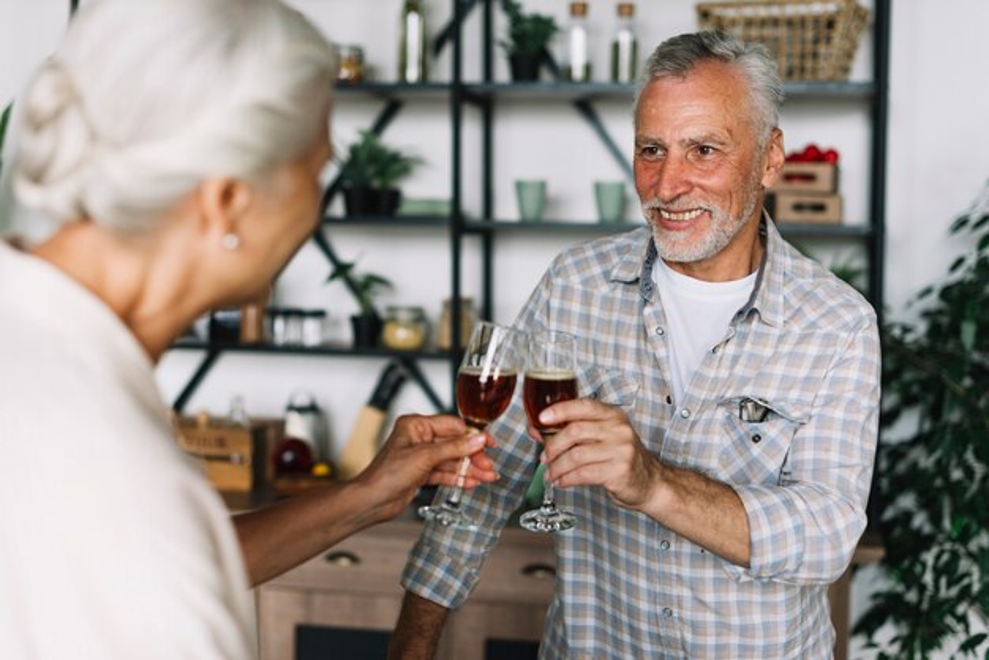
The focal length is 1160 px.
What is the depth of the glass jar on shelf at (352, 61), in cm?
385.0
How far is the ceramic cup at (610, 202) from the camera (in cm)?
376.0
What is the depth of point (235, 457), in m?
3.861
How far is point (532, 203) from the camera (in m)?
3.793
